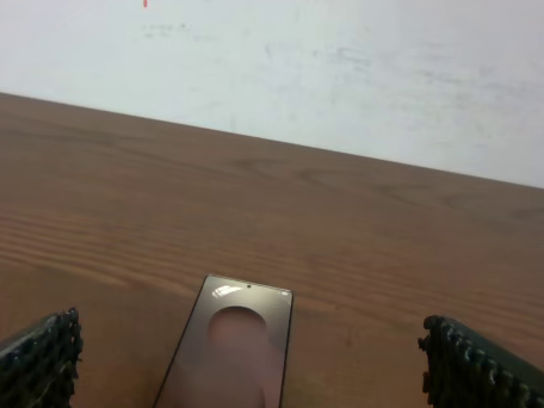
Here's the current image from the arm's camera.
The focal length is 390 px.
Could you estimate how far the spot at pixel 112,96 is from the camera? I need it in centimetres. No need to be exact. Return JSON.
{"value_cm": 59}

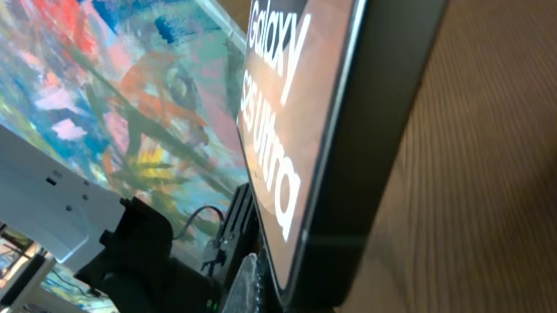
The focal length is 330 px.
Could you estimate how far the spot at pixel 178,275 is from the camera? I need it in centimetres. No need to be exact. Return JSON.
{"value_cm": 33}

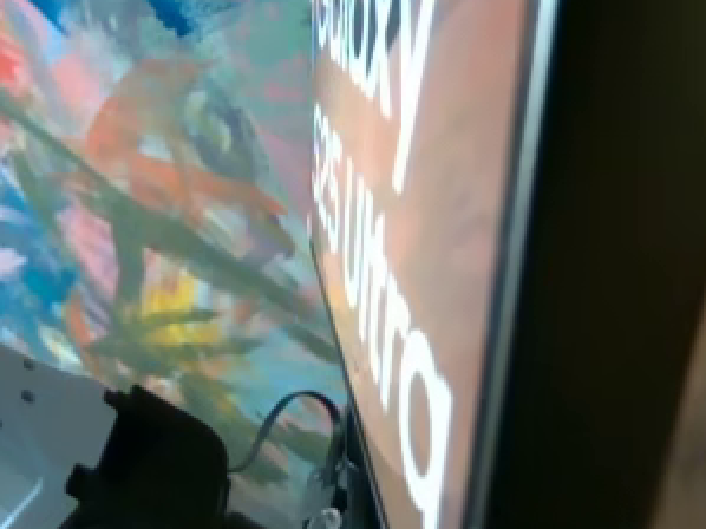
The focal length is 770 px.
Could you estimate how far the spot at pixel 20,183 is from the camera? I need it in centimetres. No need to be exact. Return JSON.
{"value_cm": 111}

